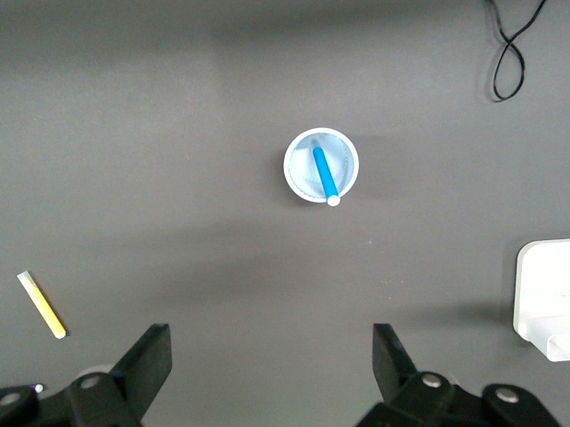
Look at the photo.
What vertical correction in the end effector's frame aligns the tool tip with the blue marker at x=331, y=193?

up by 56 mm

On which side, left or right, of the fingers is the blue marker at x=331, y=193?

right

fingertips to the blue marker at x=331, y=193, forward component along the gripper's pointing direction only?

255 mm

